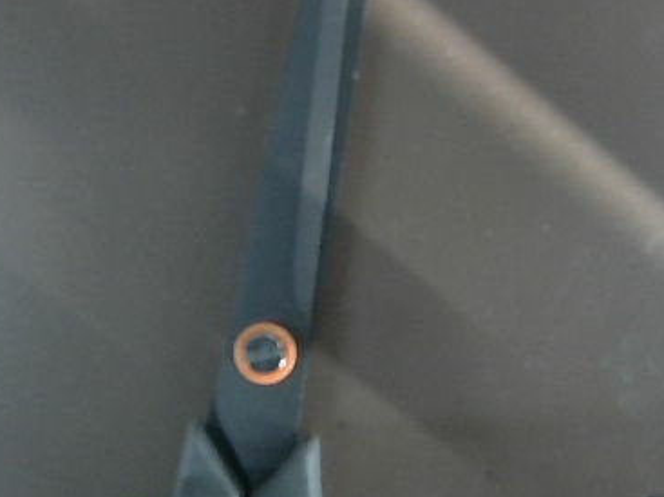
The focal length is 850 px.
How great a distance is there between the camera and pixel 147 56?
147mm

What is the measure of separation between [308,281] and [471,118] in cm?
3.8

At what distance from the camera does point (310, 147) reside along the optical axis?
0.142m

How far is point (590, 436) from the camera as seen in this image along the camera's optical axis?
0.475 feet

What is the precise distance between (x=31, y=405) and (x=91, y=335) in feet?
0.060

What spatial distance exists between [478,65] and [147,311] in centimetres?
7.1

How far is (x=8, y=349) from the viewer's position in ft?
0.509

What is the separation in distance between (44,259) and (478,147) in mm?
79

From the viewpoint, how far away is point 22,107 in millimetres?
150

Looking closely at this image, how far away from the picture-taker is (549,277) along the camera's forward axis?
0.143 metres

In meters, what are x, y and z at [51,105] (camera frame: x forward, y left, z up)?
(0.150, 0.049, 0.025)

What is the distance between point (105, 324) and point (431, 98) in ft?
0.229

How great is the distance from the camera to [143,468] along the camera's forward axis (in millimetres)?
154

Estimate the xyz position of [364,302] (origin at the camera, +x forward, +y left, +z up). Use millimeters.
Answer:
(147, -6, -9)

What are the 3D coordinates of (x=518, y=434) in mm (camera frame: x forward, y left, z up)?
(146, -33, -33)

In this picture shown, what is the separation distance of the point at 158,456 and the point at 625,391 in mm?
84

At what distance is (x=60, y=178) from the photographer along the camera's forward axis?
15.1 centimetres

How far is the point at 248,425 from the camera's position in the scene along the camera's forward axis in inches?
5.60
